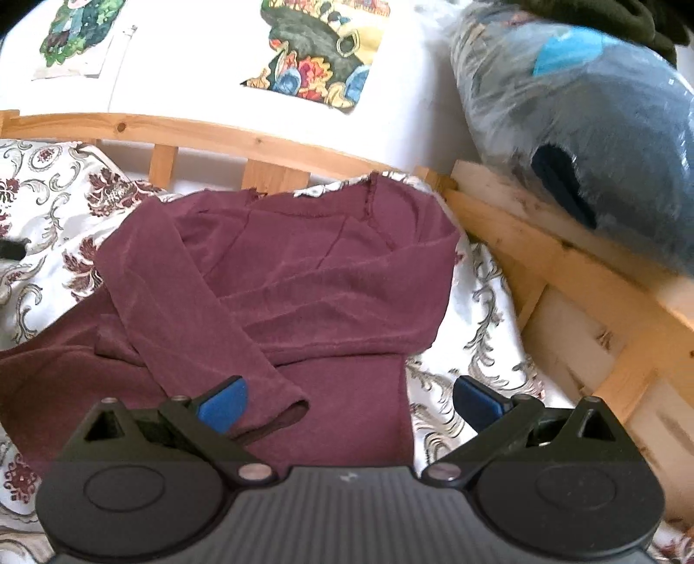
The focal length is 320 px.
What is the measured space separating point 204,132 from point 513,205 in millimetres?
537

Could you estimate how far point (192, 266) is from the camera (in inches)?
12.70

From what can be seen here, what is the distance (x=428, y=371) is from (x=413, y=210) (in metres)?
0.224

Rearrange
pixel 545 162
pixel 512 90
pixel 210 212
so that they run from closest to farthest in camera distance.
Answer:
pixel 545 162 < pixel 512 90 < pixel 210 212

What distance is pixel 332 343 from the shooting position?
10.99 inches

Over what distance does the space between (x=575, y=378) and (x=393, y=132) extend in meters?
0.562

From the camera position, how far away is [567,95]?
0.224 m

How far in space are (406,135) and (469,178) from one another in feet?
0.553

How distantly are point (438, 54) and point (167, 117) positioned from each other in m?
0.564

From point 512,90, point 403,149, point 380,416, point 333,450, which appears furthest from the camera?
point 403,149

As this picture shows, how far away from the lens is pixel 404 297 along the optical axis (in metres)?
0.340

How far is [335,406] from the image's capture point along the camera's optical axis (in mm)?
225

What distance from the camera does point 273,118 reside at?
547 mm

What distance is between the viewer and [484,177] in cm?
51.4

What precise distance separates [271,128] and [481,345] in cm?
54.1

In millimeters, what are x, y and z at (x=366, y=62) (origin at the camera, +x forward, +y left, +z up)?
(520, -29, 486)

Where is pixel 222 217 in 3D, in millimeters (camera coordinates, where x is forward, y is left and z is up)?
(391, 170, 112)

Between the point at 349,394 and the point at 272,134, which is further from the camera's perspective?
the point at 272,134

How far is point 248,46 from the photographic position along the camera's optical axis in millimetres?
463

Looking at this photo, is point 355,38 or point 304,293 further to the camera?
point 355,38

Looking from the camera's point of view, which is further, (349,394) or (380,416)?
(349,394)

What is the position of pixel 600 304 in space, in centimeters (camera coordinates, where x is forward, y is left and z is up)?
(25.7, -25.2, -0.2)

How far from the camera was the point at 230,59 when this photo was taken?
0.469 m
